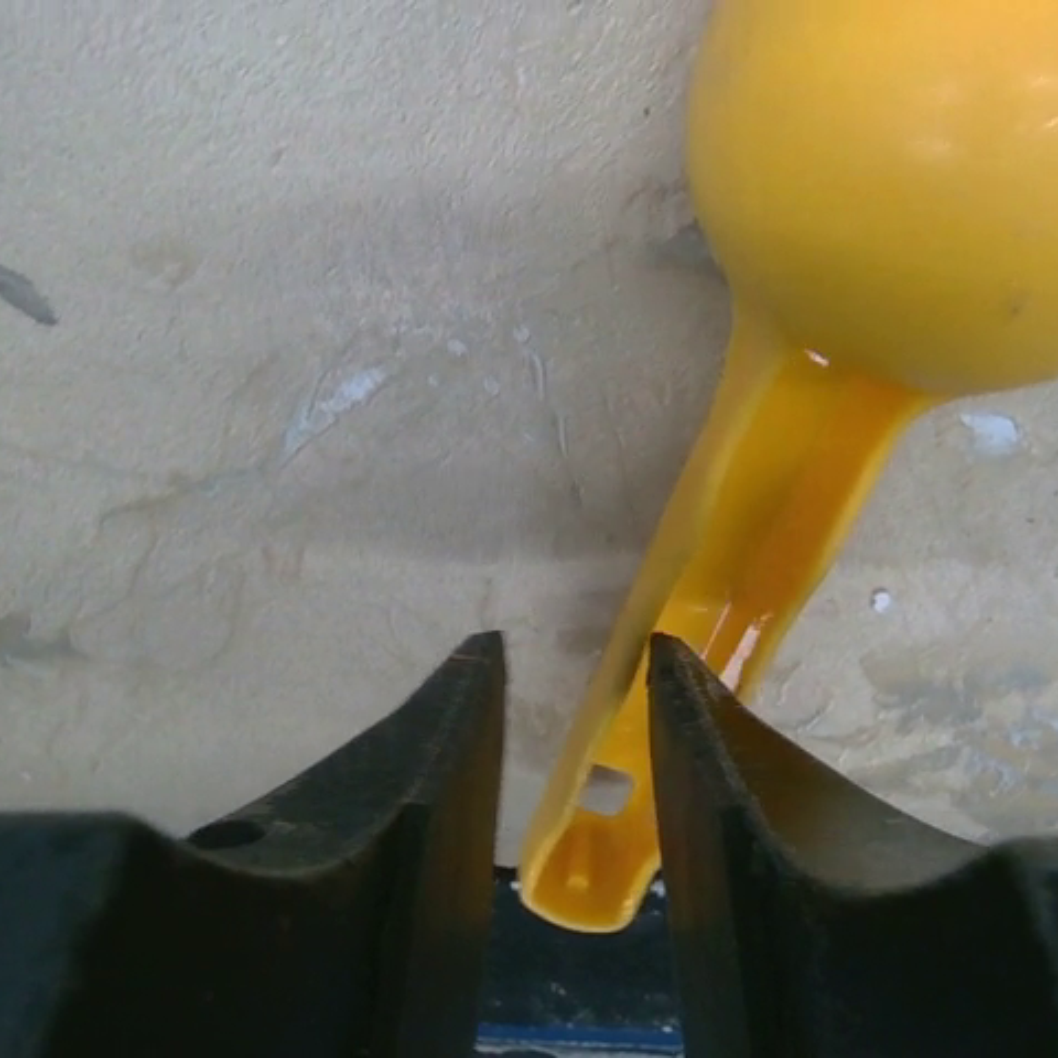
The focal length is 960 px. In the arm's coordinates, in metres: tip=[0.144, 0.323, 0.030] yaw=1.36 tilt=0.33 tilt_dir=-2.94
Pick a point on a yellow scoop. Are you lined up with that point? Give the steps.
Yellow scoop: pixel (984, 166)
Where the gripper would land: (593, 615)
Gap right in the picture ≈ 0.040 m
Gap up in the picture ≈ 0.083 m
Picture right, in the arm's axes = (cos(yaw), sin(yaw)) = (cos(1.36), sin(1.36)) = (0.209, 0.978)
Picture up, in the arm's axes = (-sin(yaw), cos(yaw)) = (-0.978, 0.209)
Move = gap right * picture right + gap up * picture up = 0.040 * (0.209, 0.978) + 0.083 * (-0.978, 0.209) = (-0.073, 0.056) m
Goal = tip + move = (0.144, 0.323) + (-0.073, 0.056) = (0.071, 0.379) m
Distance to move = sqrt((-0.073)^2 + 0.056^2) = 0.092 m
Lined up (within 0.02 m)? 0.092 >= 0.02, so no
